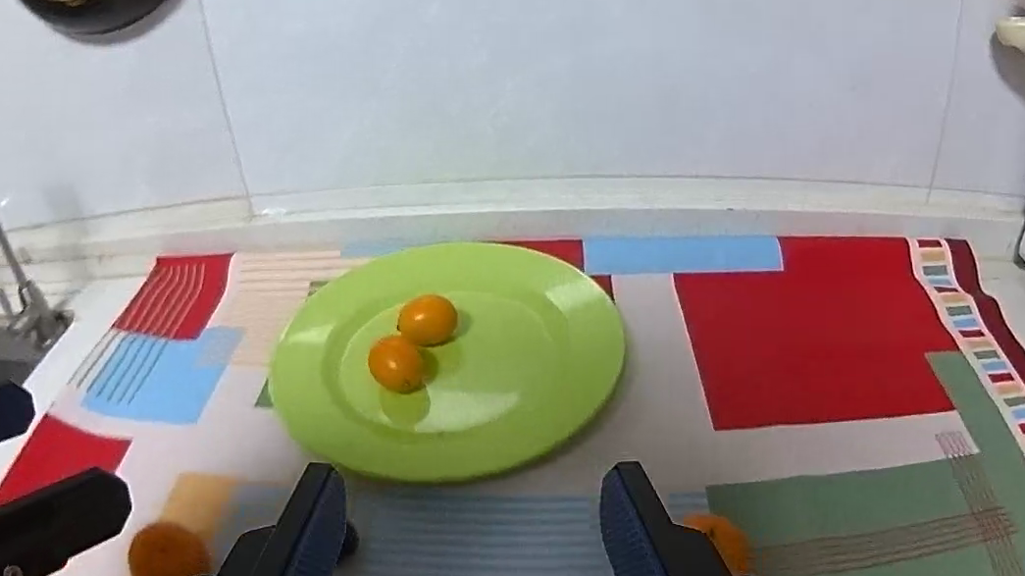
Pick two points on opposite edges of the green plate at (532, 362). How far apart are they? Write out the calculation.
Real span ≈ 21.4 cm
Opposite edges: (272, 363), (622, 363)
Apparent span = 622 − 272 = 350 px
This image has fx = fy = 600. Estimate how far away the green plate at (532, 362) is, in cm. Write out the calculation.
Depth = focal length × real span ÷ apparent span = 600 × 21.4 ÷ 350 = 36.7 cm
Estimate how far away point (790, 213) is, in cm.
42.1
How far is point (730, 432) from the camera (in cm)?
31.0
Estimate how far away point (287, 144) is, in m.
0.450
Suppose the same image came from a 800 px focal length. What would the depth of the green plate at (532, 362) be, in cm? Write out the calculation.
Depth = focal length × real span ÷ apparent span = 800 × 21.4 ÷ 350 = 48.9 cm
